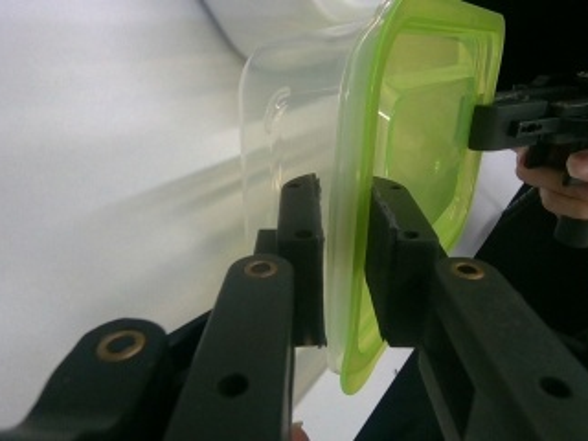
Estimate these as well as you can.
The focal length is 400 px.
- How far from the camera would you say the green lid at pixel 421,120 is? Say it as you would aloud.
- Eighteen centimetres
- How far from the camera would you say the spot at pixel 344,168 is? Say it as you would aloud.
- Ten centimetres
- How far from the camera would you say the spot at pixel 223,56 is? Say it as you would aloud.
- Twenty centimetres
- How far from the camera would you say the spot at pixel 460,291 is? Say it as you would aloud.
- Seven centimetres
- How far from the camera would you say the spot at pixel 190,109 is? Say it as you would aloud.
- Eighteen centimetres
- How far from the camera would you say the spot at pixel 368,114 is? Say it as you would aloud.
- Ten centimetres
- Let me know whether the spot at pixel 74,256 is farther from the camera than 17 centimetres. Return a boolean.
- False
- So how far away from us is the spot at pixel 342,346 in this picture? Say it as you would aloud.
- Eleven centimetres
